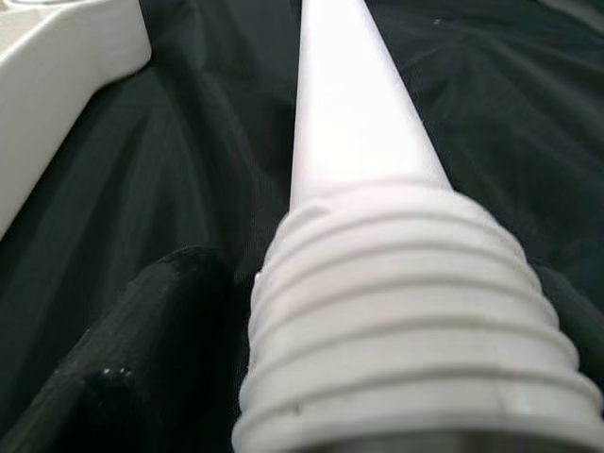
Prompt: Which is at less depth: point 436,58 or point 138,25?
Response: point 138,25

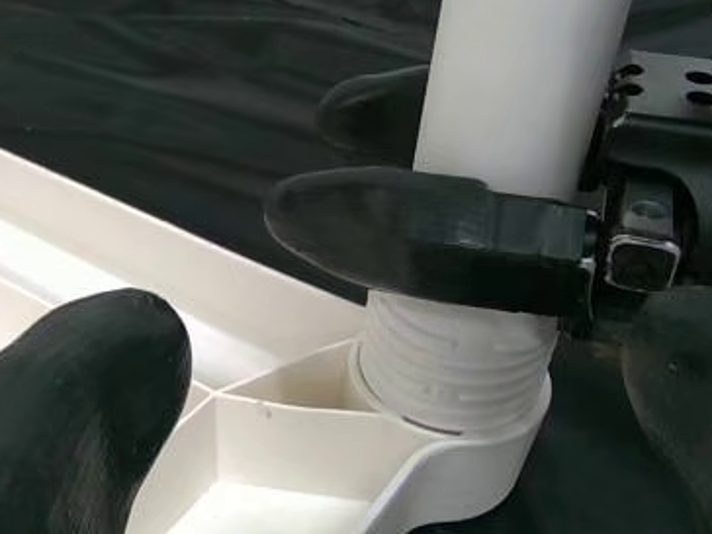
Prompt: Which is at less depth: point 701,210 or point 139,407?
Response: point 139,407

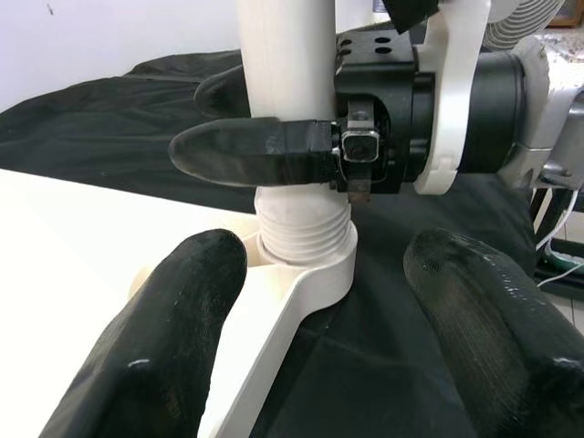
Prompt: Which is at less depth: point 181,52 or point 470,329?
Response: point 470,329

